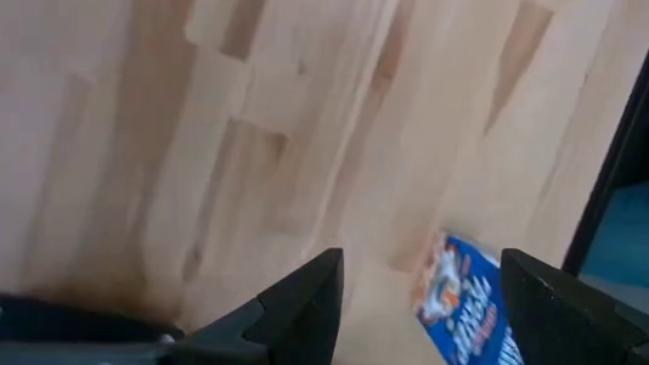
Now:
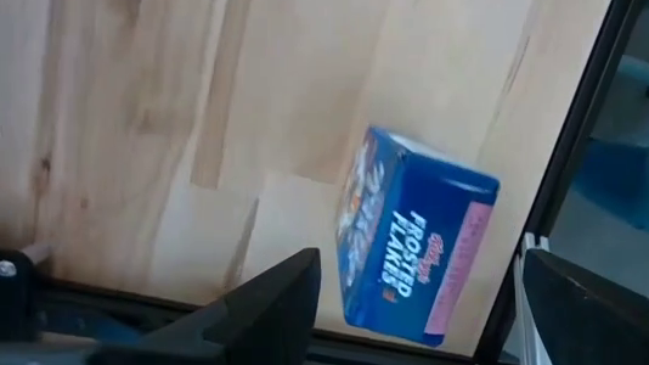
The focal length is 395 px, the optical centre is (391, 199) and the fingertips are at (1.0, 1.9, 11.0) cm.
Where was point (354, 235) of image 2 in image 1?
[458, 325]
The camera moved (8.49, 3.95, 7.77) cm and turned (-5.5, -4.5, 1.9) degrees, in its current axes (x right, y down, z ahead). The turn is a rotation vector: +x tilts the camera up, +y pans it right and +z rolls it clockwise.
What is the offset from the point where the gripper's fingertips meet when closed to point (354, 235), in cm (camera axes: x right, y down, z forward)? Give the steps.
Match in image 1: (458, 325)
Lens distortion: small
Without the rotation = (458, 325) rotated by (5.5, 4.5, -1.9) degrees = (492, 283)
Shift in x = 492 − 354 = 138 px
Pixels from centre = 492 − 391 = 101 px
Depth = (focal length × move right − pixels from centre × move ahead) ÷ shift = (395 × 8.49 − 101 × 7.77) ÷ 138 = (3353.55 − 784.77) ÷ 138 = 2568.78 ÷ 138 = 18.6 cm
Right of the camera = (x − centre x) × depth ÷ focal length = (354 − 391) × 18.6 ÷ 395 = -1.7 cm
Down from the camera = (y − centre y) × depth ÷ focal length = (235 − 199) × 18.6 ÷ 395 = 1.7 cm
From the fingertips = (right, down, depth) − fingertips = (-1.7, 1.7, 18.6) − (1.0, 1.9, 11.0) = (-2.7, -0.2, 7.6) cm
Is that point where the fingertips would close? no
